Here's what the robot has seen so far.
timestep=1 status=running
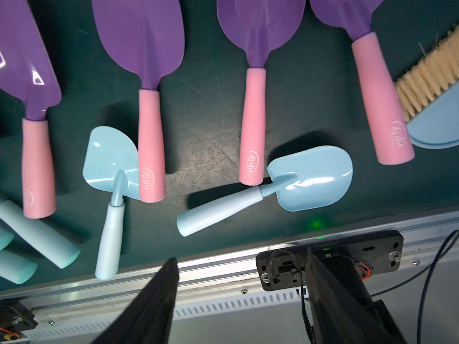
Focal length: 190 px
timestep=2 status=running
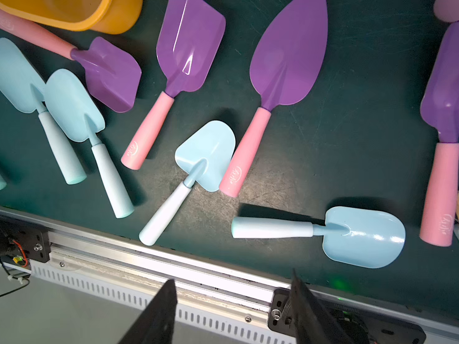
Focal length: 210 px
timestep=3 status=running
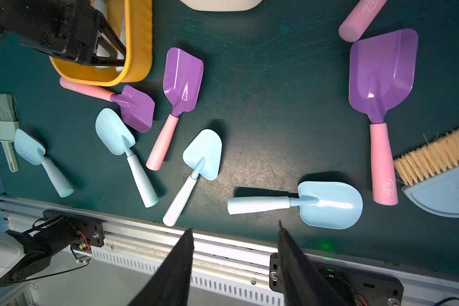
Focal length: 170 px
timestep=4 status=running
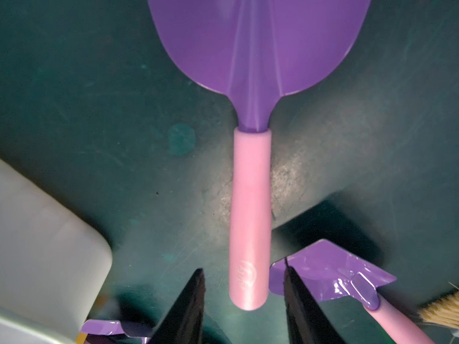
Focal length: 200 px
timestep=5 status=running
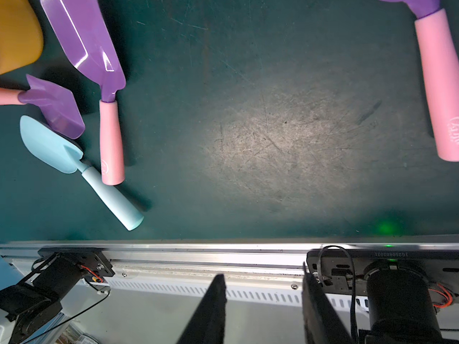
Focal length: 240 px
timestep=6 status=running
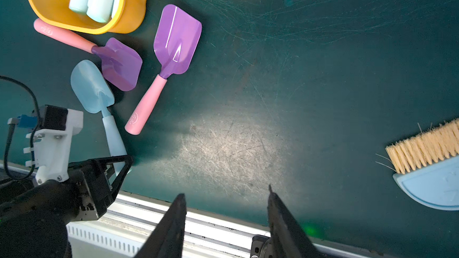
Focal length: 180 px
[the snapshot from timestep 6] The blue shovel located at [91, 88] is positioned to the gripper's left.
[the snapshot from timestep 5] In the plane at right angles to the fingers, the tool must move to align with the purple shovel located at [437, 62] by 12.1 centimetres right and 6.6 centimetres up.
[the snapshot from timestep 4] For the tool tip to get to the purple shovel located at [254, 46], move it 0.5 centimetres right, 9.3 centimetres up and 2.5 centimetres forward.
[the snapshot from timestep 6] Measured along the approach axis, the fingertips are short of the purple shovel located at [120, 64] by 23.5 centimetres.
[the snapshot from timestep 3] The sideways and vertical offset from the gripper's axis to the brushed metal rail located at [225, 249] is 1.4 centimetres left and 23.6 centimetres down.
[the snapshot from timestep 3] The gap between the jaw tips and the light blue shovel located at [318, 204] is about 22.3 centimetres.
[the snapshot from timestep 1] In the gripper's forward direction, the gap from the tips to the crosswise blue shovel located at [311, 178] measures 12.4 centimetres.
